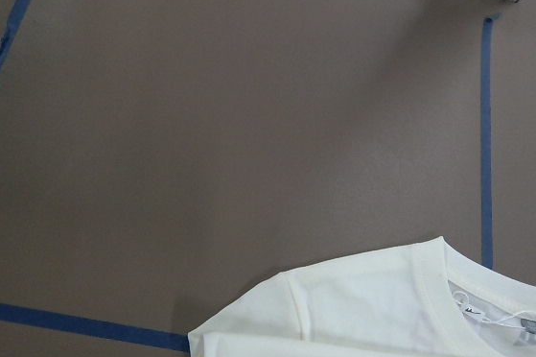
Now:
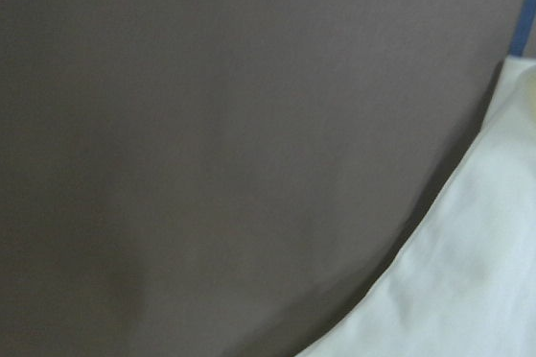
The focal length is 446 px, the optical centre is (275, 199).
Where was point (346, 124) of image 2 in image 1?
out of view
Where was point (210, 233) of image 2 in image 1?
out of view
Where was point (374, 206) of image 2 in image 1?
out of view
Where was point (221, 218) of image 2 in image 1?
out of view
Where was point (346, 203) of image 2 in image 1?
out of view
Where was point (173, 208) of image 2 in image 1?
out of view
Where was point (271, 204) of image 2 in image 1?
out of view
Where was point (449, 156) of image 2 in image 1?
out of view
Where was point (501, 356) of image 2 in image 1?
out of view
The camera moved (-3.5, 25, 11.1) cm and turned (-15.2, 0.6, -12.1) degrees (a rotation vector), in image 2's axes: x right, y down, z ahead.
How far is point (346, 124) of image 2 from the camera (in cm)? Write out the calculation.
Match in image 1: out of view, so can't triangulate
Estimated depth ≈ 20.6 cm
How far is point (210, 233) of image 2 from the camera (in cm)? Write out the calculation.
Match in image 1: out of view, so can't triangulate
Estimated depth ≈ 19.1 cm
